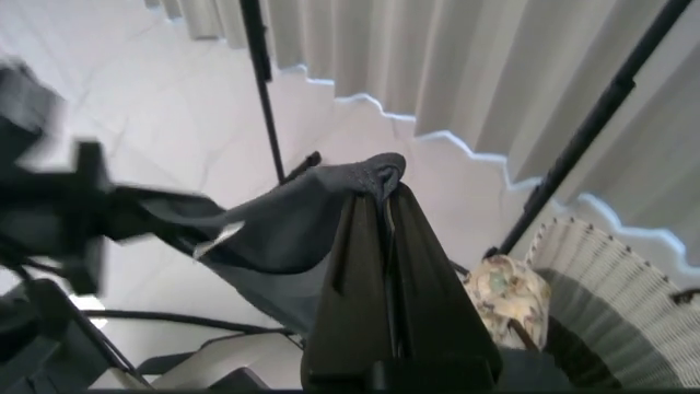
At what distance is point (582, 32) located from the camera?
913 millimetres

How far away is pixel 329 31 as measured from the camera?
1464 millimetres

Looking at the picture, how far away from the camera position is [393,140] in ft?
4.706

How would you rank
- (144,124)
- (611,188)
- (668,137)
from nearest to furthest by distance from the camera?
(668,137), (611,188), (144,124)

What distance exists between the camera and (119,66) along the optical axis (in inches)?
67.23

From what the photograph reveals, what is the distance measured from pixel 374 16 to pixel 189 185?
0.920 meters

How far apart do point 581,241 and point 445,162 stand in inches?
28.26

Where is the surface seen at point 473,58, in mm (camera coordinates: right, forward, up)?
(430, 1165, 452)

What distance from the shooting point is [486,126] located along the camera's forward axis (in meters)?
1.270

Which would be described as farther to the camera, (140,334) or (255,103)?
(255,103)

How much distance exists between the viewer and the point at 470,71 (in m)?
1.198

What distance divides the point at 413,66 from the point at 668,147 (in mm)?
818

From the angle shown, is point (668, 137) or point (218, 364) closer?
point (218, 364)

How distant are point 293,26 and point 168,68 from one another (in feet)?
2.124

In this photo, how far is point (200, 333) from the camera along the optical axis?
0.967 m

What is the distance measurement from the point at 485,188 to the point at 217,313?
3.254 feet

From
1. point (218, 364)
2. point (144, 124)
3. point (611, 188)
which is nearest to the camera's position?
point (218, 364)

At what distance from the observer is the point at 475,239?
1160mm

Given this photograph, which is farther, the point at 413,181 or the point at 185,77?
the point at 185,77

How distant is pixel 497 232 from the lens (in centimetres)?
117.5

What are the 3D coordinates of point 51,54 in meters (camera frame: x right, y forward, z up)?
(-1.473, 1.770, 0.707)

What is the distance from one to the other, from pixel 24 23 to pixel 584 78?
8.828 ft

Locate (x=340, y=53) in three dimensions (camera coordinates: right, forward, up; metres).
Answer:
(-0.013, 1.431, 0.575)
